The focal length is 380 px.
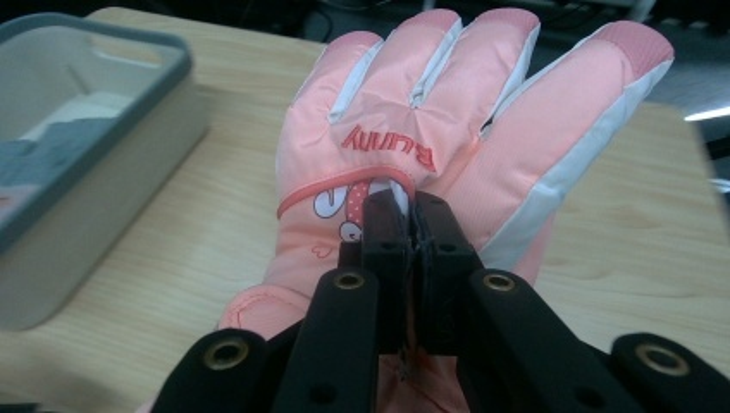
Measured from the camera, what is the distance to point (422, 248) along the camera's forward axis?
8.3cm

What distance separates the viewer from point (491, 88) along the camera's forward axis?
0.136 metres

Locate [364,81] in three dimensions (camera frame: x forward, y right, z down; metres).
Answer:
(0.163, 0.000, -0.054)

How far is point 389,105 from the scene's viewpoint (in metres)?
0.142

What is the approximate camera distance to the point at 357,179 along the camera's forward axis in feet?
0.421

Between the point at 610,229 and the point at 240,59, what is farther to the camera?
the point at 240,59

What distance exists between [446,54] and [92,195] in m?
0.266

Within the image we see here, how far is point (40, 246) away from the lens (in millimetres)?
244

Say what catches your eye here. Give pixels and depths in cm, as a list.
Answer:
- grey-rimmed bin (78,155): 25.1 cm
- pink glove (448,129): 12.9 cm

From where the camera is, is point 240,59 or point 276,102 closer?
point 276,102

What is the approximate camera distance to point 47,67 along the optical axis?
38.8 centimetres

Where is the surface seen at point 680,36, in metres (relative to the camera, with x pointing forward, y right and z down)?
(1.668, 1.420, -0.759)

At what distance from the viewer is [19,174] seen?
31.4 centimetres

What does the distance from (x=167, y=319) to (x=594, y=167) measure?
404mm

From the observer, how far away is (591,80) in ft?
0.380

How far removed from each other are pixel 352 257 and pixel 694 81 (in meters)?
1.964

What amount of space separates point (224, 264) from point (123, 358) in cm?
9.2

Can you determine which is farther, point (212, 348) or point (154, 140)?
point (154, 140)
